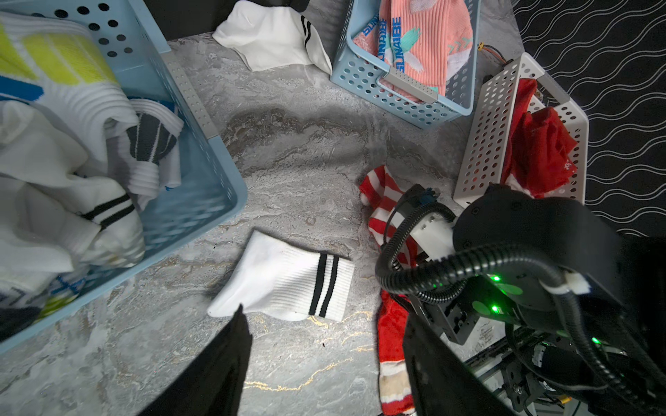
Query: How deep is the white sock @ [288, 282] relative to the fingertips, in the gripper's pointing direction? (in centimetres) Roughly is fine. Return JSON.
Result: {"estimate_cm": 14}
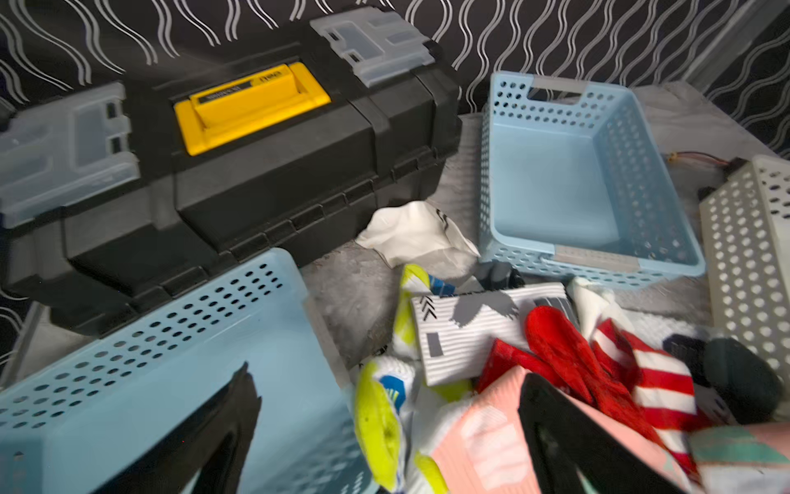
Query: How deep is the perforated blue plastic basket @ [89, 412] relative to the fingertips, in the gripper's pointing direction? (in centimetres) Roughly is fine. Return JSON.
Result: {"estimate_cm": 11}
